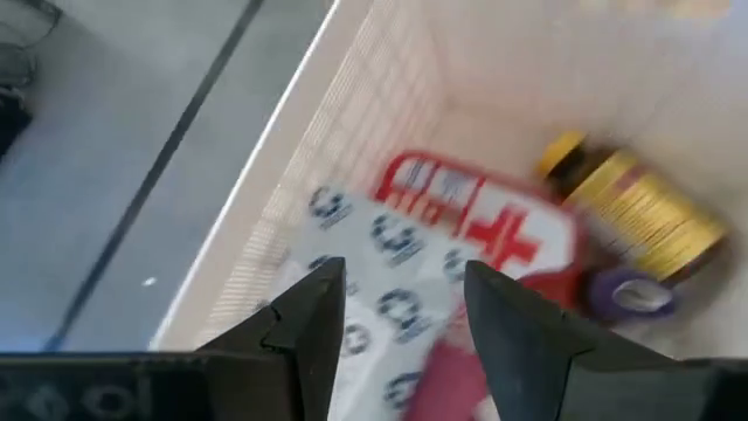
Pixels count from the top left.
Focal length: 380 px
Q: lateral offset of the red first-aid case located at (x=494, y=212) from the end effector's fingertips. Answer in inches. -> right 3.1
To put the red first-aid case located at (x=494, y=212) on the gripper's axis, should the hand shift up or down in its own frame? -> down
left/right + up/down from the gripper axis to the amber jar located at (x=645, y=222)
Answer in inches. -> right 7.2, then down 1.7
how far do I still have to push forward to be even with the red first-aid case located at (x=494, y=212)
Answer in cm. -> 17.3
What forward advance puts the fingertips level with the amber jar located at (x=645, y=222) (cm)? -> 15.5
